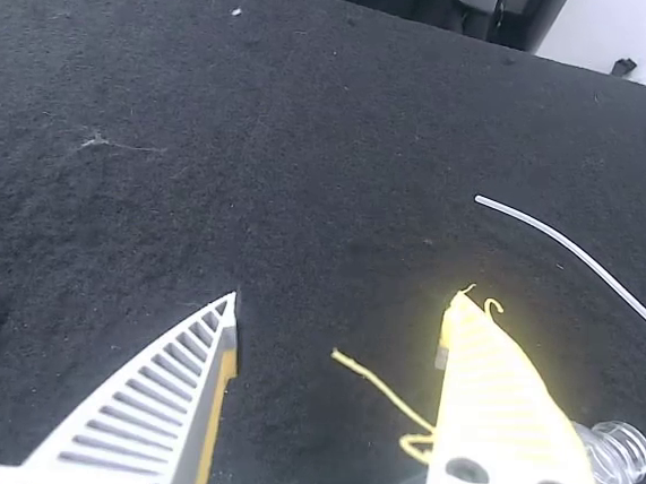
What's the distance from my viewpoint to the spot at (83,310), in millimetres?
203

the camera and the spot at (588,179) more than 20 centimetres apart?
yes

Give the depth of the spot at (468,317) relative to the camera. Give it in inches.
5.0

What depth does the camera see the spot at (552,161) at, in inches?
12.2

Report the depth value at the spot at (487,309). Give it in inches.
9.1

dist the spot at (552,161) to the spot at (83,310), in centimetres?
26.6

